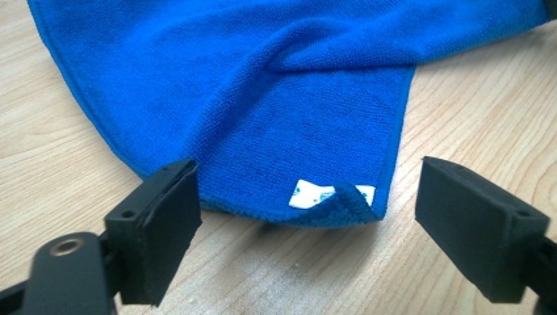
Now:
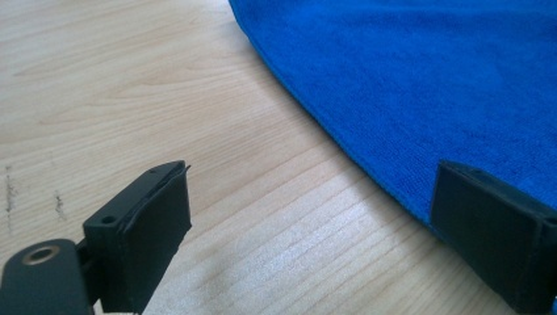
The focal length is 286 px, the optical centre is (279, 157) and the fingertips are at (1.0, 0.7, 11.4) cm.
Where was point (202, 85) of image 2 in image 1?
[46, 153]
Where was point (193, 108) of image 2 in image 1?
[29, 183]
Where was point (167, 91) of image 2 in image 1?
[4, 166]
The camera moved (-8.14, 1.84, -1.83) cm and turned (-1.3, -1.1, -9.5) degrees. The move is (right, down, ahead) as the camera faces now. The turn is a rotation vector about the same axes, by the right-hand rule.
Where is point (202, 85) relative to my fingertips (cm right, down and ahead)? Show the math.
In image 1: (46, 153)
Lens distortion: small
Corrected for the turn = (46, 153) rotated by (1.3, 1.1, 9.5) degrees = (59, 109)
Parallax in x = 59 − 202 = -143 px
Pixels from centre = 59 − 279 = -220 px
Depth = (focal length × move right − pixels from centre × move ahead) ÷ parallax = (286 × (-8.14) − (-220) × (-1.83)) ÷ (-143) = (-2328.04 − 402.6) ÷ (-143) = -2730.64 ÷ (-143) = 19.1 cm
Right of the camera = (x − centre x) × depth ÷ focal length = (202 − 279) × 19.1 ÷ 286 = -5.1 cm
Down from the camera = (y − centre y) × depth ÷ focal length = (85 − 157) × 19.1 ÷ 286 = -4.8 cm
Offset = (right, down, depth) − fingertips = (-5.1, -4.8, 19.1) − (1.0, 0.7, 11.4) = (-6.1, -5.5, 7.7) cm
Between the fingers? no
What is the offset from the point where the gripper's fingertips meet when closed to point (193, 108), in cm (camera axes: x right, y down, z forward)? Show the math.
In image 1: (29, 183)
Lens distortion: small
Corrected for the turn = (29, 183) rotated by (1.3, 1.1, 9.5) degrees = (38, 136)
Parallax in x = 38 − 193 = -155 px
Pixels from centre = 38 − 279 = -241 px
Depth = (focal length × move right − pixels from centre × move ahead) ÷ parallax = (286 × (-8.14) − (-241) × (-1.83)) ÷ (-155) = (-2328.04 − 441.03) ÷ (-155) = -2769.07 ÷ (-155) = 17.9 cm
Right of the camera = (x − centre x) × depth ÷ focal length = (193 − 279) × 17.9 ÷ 286 = -5.4 cm
Down from the camera = (y − centre y) × depth ÷ focal length = (108 − 157) × 17.9 ÷ 286 = -3.1 cm
Offset = (right, down, depth) − fingertips = (-5.4, -3.1, 17.9) − (1.0, 0.7, 11.4) = (-6.4, -3.8, 6.5) cm
Between the fingers? no
